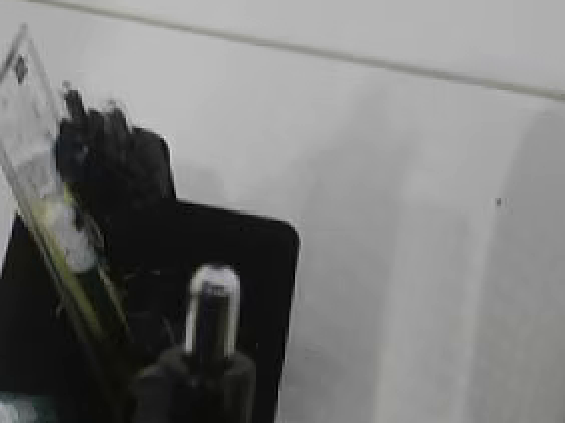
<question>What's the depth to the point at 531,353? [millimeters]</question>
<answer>361 mm.</answer>
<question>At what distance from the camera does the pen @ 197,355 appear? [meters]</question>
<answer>0.116 m.</answer>
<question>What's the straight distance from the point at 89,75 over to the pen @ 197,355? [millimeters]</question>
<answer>292 mm.</answer>
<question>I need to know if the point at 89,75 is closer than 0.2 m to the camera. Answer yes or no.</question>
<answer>No.</answer>
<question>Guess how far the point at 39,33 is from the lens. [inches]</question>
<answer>15.6 in.</answer>
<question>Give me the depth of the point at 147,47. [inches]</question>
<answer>15.7 in.</answer>
